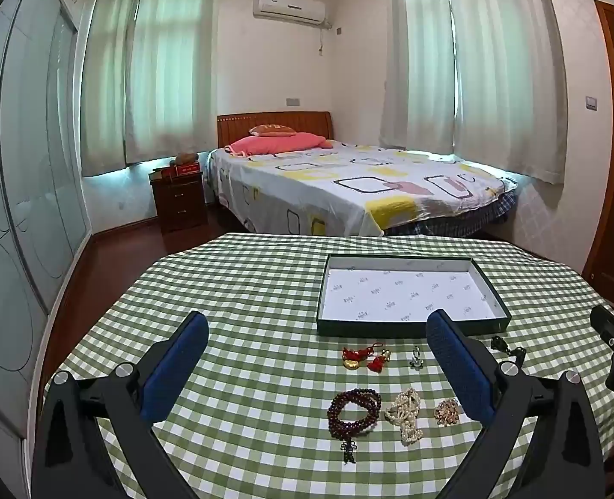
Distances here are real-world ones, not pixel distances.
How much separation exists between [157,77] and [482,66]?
267.4cm

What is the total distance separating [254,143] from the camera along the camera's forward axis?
2159 mm

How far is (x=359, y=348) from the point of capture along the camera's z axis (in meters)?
0.37

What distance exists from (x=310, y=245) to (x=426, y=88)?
1.87m

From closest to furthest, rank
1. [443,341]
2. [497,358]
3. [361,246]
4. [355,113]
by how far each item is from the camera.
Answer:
[443,341] → [497,358] → [361,246] → [355,113]

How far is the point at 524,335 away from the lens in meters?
0.33

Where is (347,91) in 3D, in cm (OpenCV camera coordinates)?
(43.5, -177.5, 255.9)

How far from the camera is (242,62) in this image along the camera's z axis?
7.084 feet

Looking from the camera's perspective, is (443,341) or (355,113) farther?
(355,113)

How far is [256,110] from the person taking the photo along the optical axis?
2476mm

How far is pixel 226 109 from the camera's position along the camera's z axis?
7.549 ft

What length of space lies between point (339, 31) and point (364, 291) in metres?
3.18

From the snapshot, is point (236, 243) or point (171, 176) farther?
point (171, 176)

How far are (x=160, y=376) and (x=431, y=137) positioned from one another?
2.22 meters

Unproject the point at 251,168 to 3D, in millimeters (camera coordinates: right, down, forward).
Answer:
(-328, -474, 1486)

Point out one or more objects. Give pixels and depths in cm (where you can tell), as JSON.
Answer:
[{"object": "small rose-gold brooch", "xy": [446, 411], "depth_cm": 24.9}, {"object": "dark pendant", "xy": [508, 348], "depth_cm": 31.5}, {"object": "green-and-white checked cloth", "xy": [241, 306], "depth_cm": 46.8}, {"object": "shallow dark-sided box tray", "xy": [411, 327], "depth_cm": 36.4}, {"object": "dark red bead bracelet", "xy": [354, 411]}]

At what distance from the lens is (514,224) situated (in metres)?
1.47

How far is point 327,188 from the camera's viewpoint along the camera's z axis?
0.91 m
